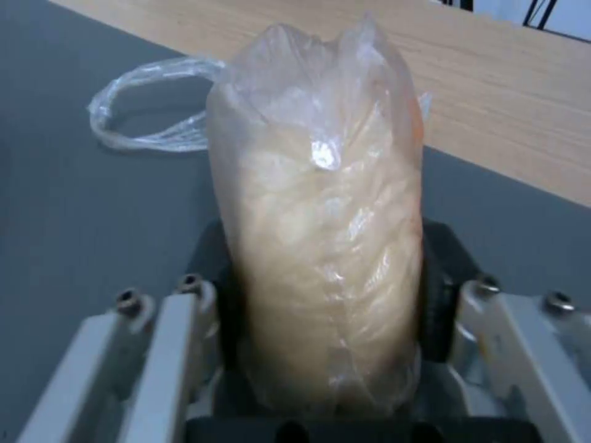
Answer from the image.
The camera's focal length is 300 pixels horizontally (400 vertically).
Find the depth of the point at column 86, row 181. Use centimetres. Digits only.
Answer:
12.9
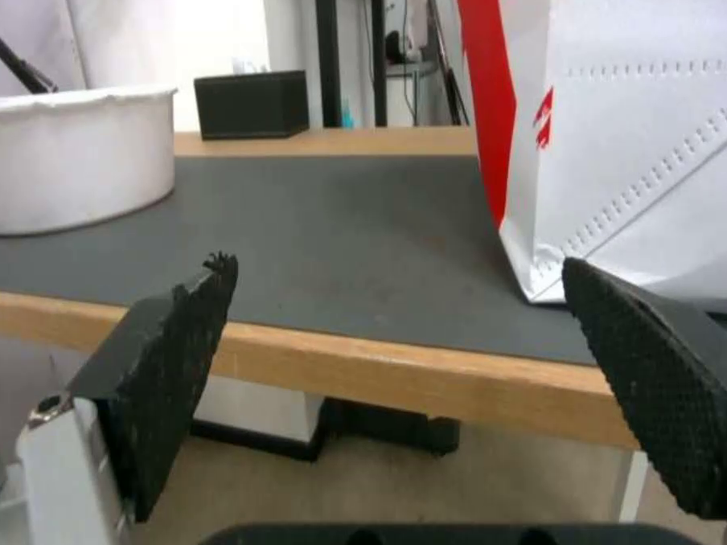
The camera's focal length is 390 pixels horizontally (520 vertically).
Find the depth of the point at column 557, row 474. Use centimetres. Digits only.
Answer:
110.5
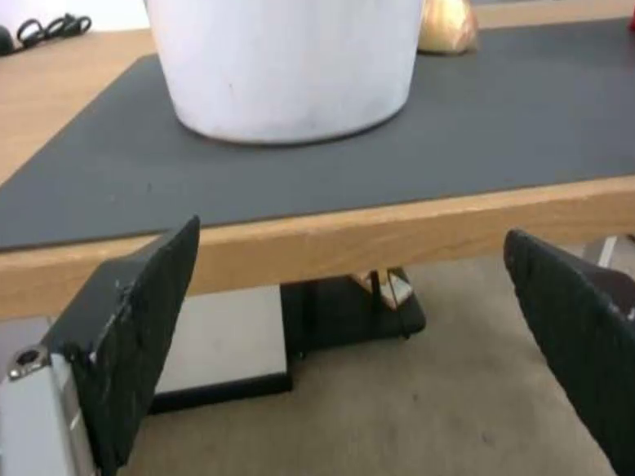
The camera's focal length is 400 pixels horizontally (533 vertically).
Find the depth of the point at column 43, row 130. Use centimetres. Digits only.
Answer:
33.1
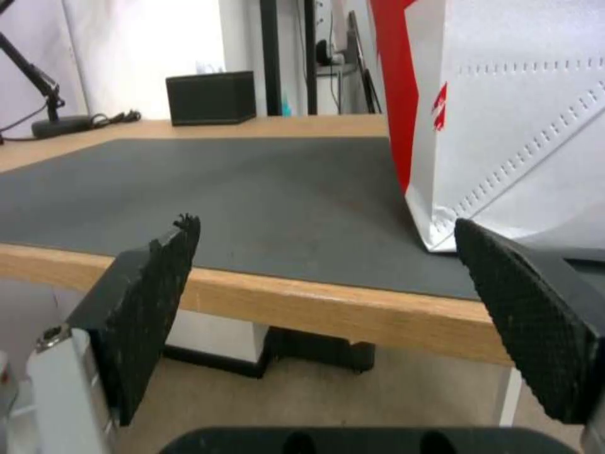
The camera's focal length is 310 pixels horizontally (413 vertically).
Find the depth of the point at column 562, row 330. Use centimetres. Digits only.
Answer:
7.4
